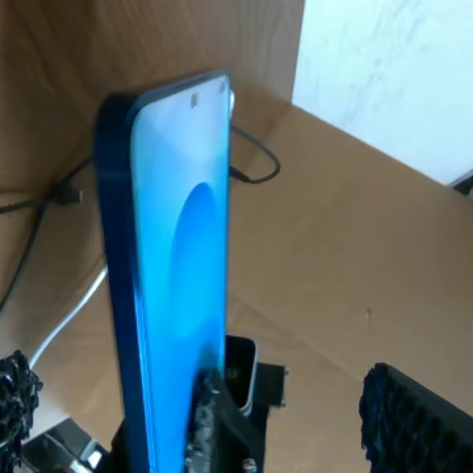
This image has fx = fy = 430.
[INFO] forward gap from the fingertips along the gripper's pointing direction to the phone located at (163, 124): 0.8in.
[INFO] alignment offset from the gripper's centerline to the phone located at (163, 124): 0.3in left / 2.1in up.
